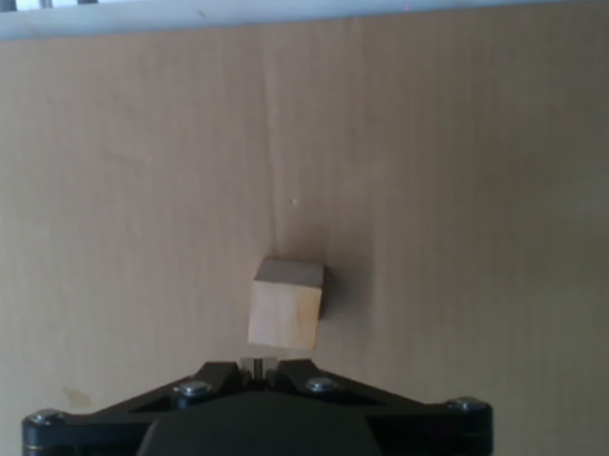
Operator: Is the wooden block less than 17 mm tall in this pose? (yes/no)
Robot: No.
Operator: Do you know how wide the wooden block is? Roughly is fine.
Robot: Around 30 mm.
